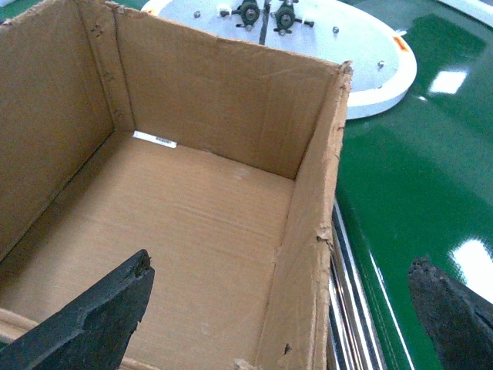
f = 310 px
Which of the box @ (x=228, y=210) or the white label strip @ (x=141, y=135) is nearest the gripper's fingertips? box
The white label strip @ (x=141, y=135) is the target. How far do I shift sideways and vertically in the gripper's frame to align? left: 0.188 m, down: 0.094 m
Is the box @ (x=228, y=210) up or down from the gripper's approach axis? down
